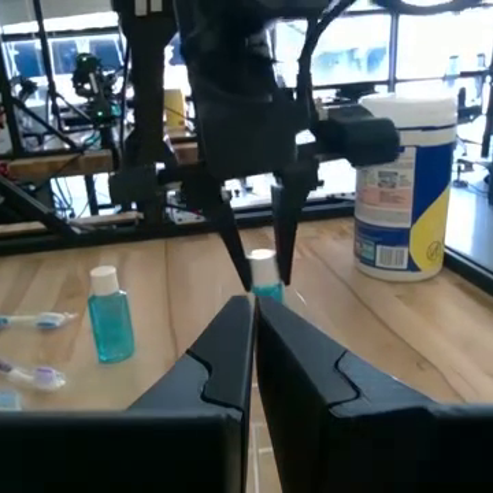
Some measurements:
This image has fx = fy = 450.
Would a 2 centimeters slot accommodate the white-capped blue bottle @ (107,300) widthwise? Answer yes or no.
No.

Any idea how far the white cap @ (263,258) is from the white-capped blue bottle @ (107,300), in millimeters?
I get 166 millimeters.

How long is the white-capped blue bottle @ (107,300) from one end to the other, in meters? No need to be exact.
0.09 meters, roughly.

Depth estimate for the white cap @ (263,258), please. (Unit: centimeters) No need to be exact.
Somewhere near 30 centimeters.

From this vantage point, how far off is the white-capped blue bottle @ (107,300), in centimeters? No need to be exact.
Close to 40 centimeters.

